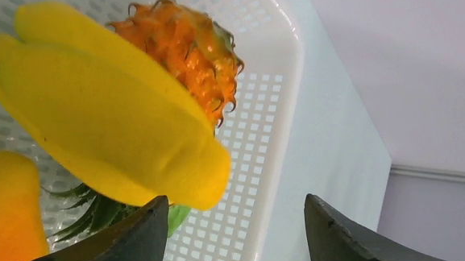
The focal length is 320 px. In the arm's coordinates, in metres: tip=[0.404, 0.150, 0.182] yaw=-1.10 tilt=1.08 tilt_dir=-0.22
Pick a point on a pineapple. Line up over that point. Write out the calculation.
Pineapple: pixel (184, 41)
Spot straight below the gripper: (166, 184)
Error right in the picture ~ 0.029 m
Error up in the picture ~ 0.086 m
Picture right, in the arm's axes = (cos(yaw), sin(yaw)) = (cos(-1.10), sin(-1.10)) = (0.454, -0.891)
Picture up, in the arm's axes = (-sin(yaw), cos(yaw)) = (0.891, 0.454)
Move = error right * picture right + error up * picture up = 0.029 * (0.454, -0.891) + 0.086 * (0.891, 0.454) = (0.090, 0.013) m
Target = tip + move = (0.404, 0.150) + (0.090, 0.013) = (0.494, 0.163) m
Length of the move = sqrt(0.090**2 + 0.013**2) = 0.091 m
Lined up already (within 0.02 m)? 0.091 >= 0.02, so no
